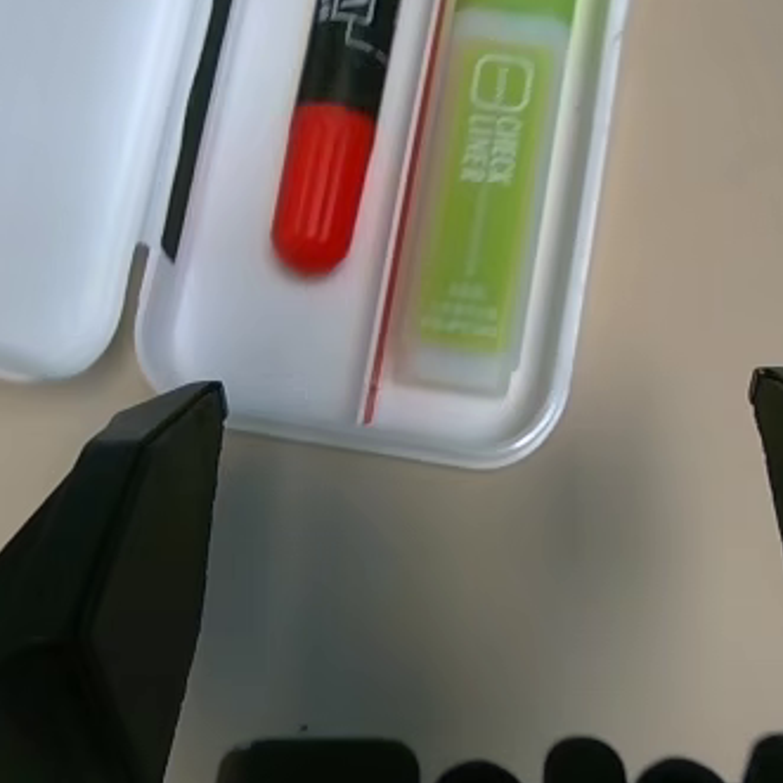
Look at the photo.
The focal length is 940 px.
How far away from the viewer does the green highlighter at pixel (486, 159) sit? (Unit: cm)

approx. 19.2 cm

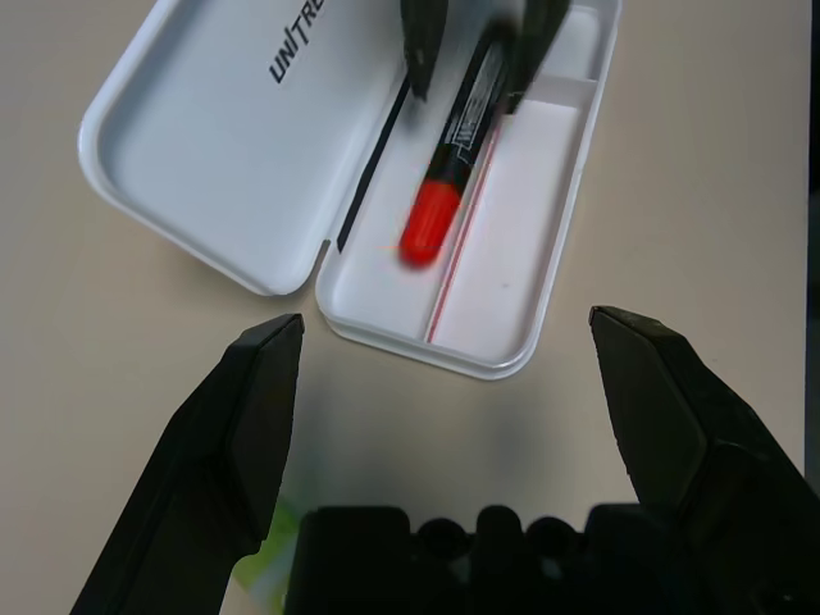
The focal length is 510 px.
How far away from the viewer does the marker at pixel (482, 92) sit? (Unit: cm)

approx. 22.0 cm

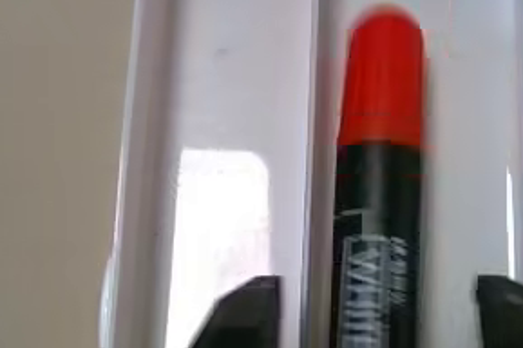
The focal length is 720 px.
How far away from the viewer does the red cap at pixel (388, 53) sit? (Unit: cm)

approx. 14.3 cm

